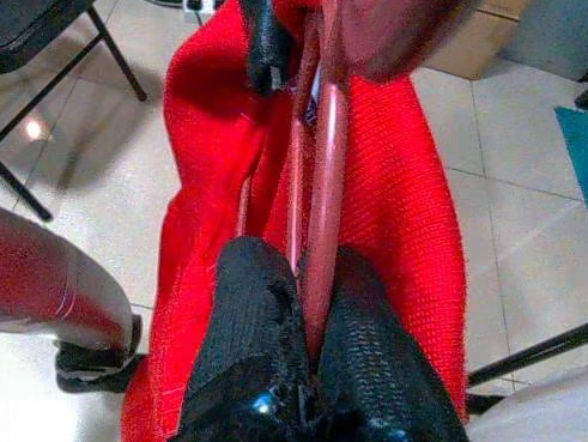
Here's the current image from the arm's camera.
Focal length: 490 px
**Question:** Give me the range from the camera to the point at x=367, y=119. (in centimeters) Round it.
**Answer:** Its depth is about 10 cm.

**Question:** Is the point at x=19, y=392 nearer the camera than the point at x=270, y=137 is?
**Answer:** No

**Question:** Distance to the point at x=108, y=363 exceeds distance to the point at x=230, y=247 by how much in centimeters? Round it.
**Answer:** It's 47 cm deeper.

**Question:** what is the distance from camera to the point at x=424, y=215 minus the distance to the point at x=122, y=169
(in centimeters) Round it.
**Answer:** My estimate is -94 cm.

